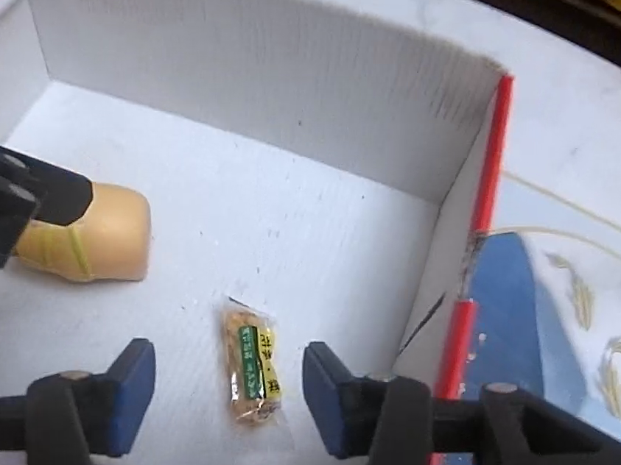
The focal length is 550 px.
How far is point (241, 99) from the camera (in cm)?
30.9
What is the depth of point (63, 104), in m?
0.35
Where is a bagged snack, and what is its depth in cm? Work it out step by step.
Pixel: (249, 338)
Endpoints: (245, 306), (258, 422)
Apparent size = sqrt((258 - 245)^2 + (422 - 306)^2) = 117 px
True size: about 5.5 cm
Depth = focal length * true size / apparent size = 550 * 5.5 / 117 = 25.9 cm
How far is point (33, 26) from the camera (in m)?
0.32
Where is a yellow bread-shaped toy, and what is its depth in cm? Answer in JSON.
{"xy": [105, 245], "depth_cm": 25.1}
